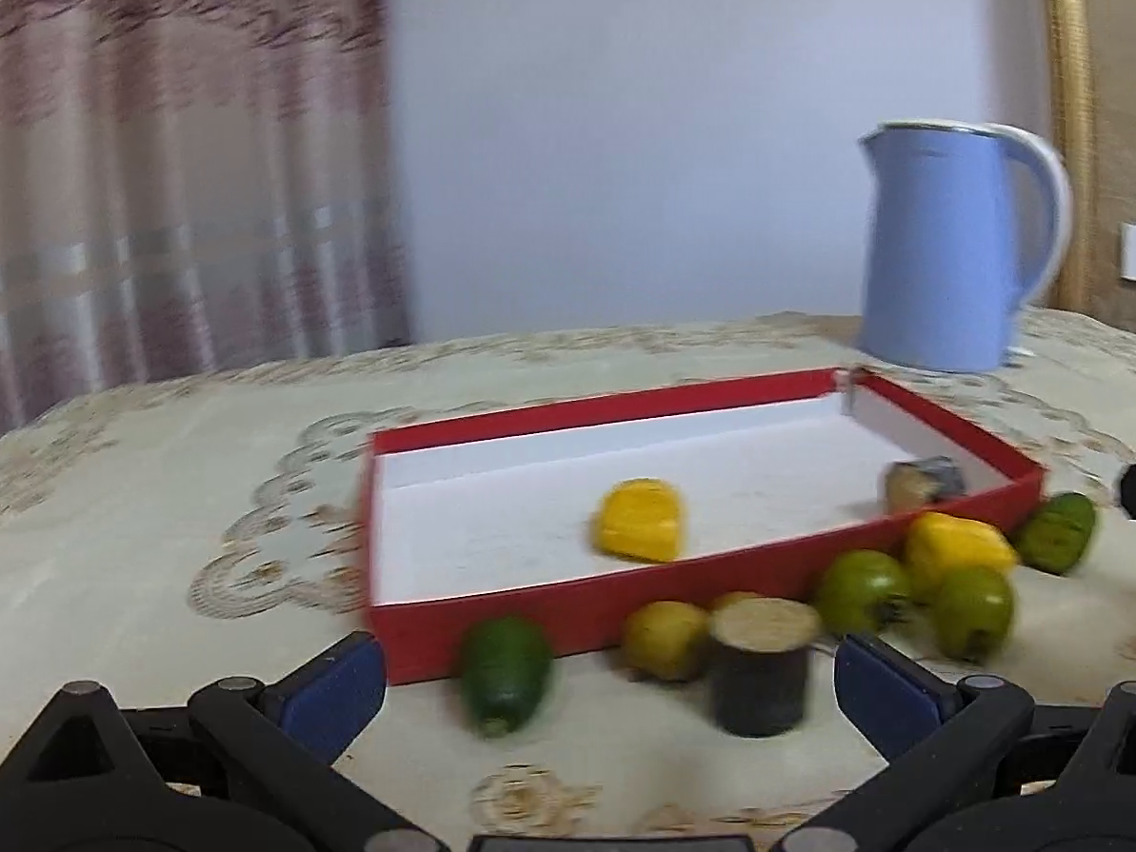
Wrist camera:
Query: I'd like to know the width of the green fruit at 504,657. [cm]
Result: About 2.9cm across.
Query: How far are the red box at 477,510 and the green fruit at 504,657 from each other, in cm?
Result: approx 15.7cm
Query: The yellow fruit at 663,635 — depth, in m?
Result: It's roughly 0.233m from the lens.
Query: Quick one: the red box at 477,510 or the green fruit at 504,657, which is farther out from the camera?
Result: The farther one is the red box.
